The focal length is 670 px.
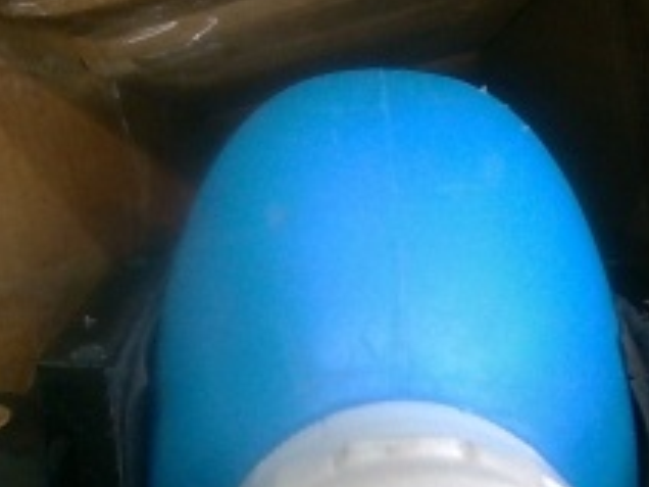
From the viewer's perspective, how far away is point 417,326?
72 millimetres

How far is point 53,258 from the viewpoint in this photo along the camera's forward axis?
0.258 feet

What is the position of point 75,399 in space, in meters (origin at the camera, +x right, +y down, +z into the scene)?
(-0.027, 0.017, 0.070)

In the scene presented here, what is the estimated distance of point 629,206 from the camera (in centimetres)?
9.6

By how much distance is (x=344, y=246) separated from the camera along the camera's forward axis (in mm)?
76

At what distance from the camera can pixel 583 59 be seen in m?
0.127

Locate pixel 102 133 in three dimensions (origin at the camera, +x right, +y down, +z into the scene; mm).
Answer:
(-34, -17, 100)

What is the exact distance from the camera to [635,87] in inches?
4.31

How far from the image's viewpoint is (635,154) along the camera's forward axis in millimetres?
100

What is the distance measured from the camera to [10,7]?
0.093 meters

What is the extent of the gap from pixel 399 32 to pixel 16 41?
8.8 centimetres

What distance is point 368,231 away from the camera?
3.02 inches

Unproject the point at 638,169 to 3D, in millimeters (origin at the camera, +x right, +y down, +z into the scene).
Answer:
(45, -11, 97)
